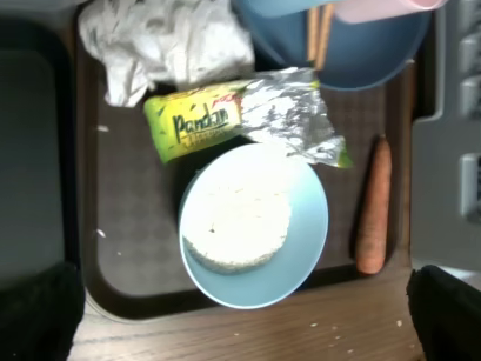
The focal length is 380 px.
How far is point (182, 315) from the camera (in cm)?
29.4
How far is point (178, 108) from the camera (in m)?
0.27
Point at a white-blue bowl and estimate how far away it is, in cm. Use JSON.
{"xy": [249, 289], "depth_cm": 29.6}
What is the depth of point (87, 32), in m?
0.22
